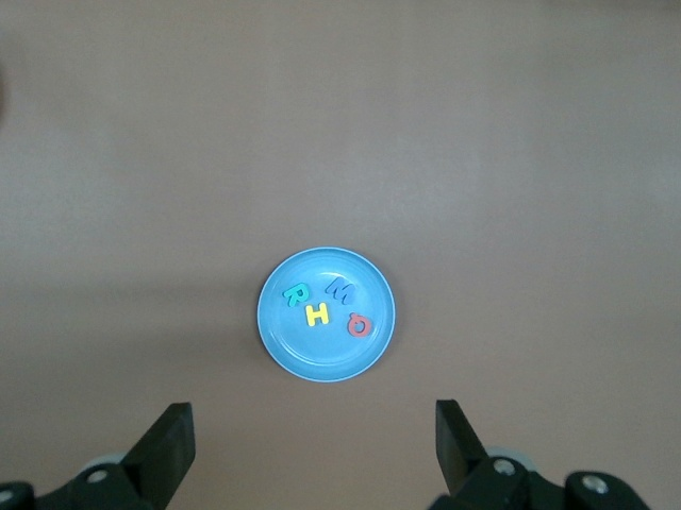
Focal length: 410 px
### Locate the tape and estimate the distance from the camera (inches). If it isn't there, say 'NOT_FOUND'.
NOT_FOUND

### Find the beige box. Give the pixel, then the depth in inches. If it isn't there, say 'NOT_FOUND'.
NOT_FOUND

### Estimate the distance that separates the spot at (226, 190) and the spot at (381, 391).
Approx. 15.0 inches.

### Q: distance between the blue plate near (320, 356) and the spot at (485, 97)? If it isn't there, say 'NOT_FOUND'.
Approx. 18.0 inches.

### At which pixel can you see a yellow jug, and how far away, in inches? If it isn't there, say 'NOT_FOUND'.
NOT_FOUND

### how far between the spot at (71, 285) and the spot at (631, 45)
Approx. 35.6 inches.

